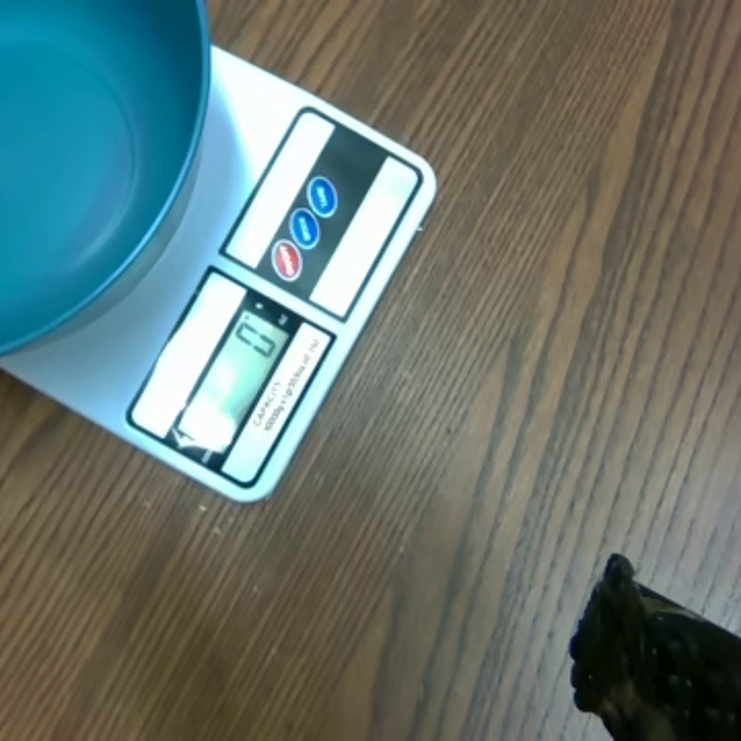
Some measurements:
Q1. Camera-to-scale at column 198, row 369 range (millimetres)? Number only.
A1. 255

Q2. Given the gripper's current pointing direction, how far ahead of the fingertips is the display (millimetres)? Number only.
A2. 151

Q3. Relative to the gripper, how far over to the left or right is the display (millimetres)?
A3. left: 22

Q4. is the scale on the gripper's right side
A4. No

